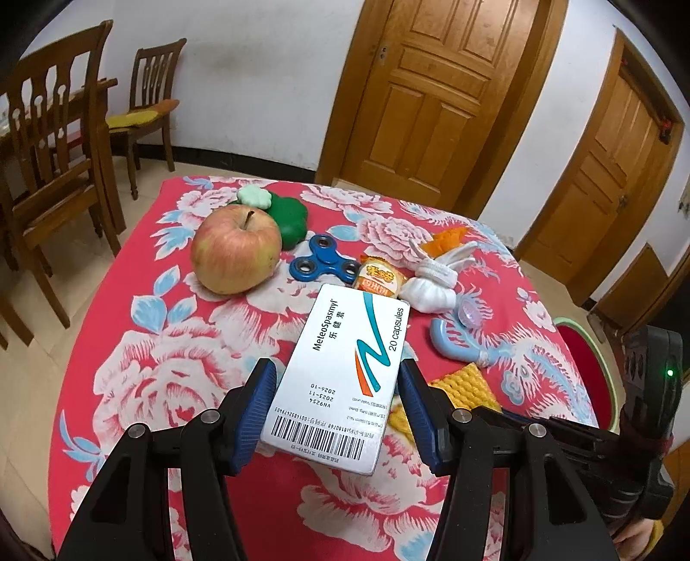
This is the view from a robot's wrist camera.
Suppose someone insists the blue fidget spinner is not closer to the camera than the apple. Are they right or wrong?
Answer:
Right.
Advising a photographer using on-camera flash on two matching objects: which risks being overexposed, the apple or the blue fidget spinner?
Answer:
The apple.
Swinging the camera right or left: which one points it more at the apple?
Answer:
Left.
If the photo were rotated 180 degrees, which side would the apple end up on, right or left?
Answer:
Right.
